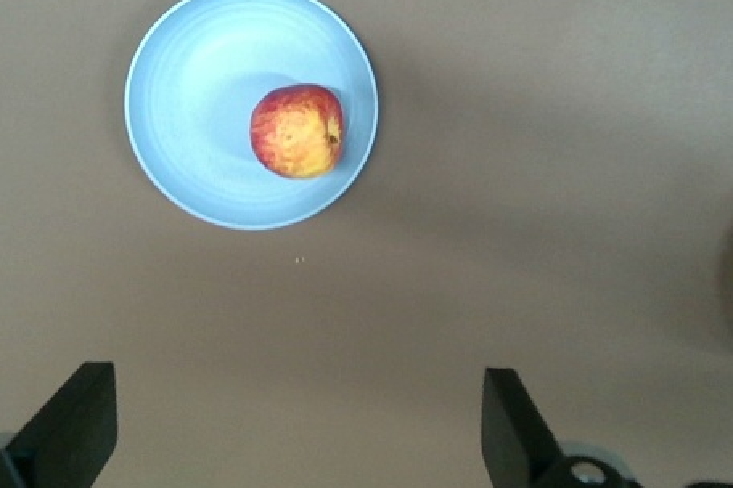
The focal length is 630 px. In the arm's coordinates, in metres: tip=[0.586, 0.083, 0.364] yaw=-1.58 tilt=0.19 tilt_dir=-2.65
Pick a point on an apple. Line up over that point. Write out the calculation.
Apple: at (296, 129)
Going straight down, the gripper lands at: (287, 152)
Gap right in the image ≈ 0.008 m
Gap up in the image ≈ 0.017 m
Image right, in the arm's axes = (cos(yaw), sin(yaw)) = (cos(-1.58), sin(-1.58)) = (-0.009, -1.000)
Image up, in the arm's axes = (-sin(yaw), cos(yaw)) = (1.000, -0.009)
Move = gap right × image right + gap up × image up = 0.008 × (-0.009, -1.000) + 0.017 × (1.000, -0.009) = (0.017, -0.008) m
New position = tip + move = (0.586, 0.083) + (0.017, -0.008) = (0.603, 0.075) m
Length of the move = √(0.017² + (-0.008)²) = 0.019 m
Lined up before the move (within 0.02 m)? 0.019 < 0.02, so yes
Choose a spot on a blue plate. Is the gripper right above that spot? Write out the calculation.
Blue plate: at (232, 42)
Going straight down, the gripper lands at: (287, 152)
Gap right in the image ≈ -0.040 m
Gap up in the image ≈ 0.077 m
Image right, in the arm's axes = (cos(yaw), sin(yaw)) = (cos(-1.58), sin(-1.58)) = (-0.009, -1.000)
Image up, in the arm's axes = (-sin(yaw), cos(yaw)) = (1.000, -0.009)
Move = gap right × image right + gap up × image up = -0.040 × (-0.009, -1.000) + 0.077 × (1.000, -0.009) = (0.077, 0.039) m
New position = tip + move = (0.586, 0.083) + (0.077, 0.039) = (0.663, 0.122) m
Length of the move = √(0.077² + 0.039²) = 0.086 m
Lined up (within 0.02 m)? 0.086 ≥ 0.02, so no
